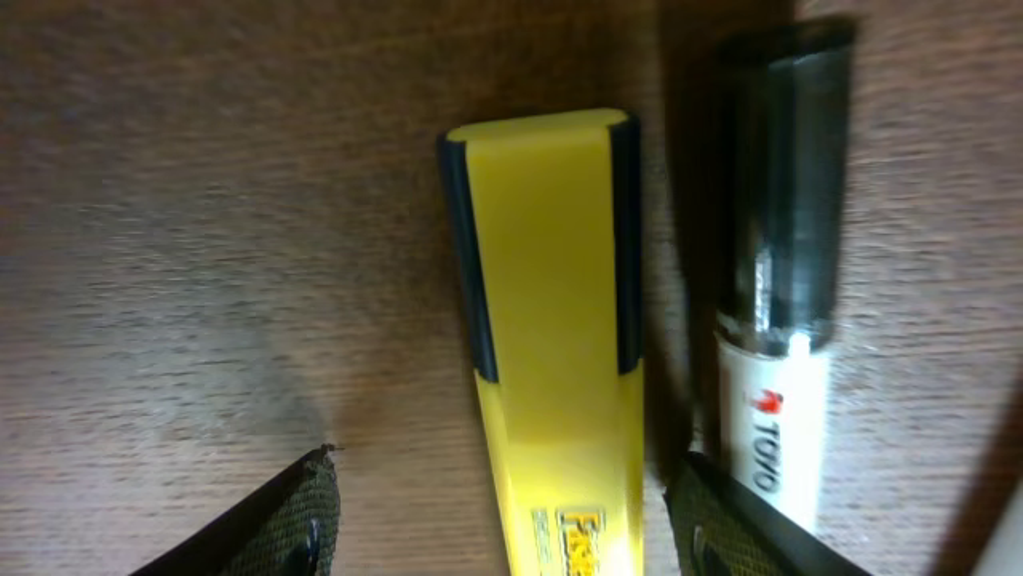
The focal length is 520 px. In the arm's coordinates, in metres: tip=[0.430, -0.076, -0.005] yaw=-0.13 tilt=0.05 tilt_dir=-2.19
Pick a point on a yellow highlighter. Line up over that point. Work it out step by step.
Yellow highlighter: at (541, 170)
Spot straight below the gripper: (505, 476)
Error right in the picture ~ 0.003 m
Error up in the picture ~ 0.059 m
Picture right, in the arm's axes = (cos(yaw), sin(yaw)) = (cos(-0.13), sin(-0.13)) = (0.992, -0.130)
Picture up, in the arm's axes = (-sin(yaw), cos(yaw)) = (0.130, 0.992)
Move = error right * picture right + error up * picture up = 0.003 * (0.992, -0.130) + 0.059 * (0.130, 0.992) = (0.011, 0.058) m
Target = tip + move = (0.430, -0.076) + (0.011, 0.058) = (0.441, -0.018) m
Distance to move = sqrt(0.011**2 + 0.058**2) = 0.059 m
Already lined up (within 0.02 m)? 0.059 >= 0.02, so no
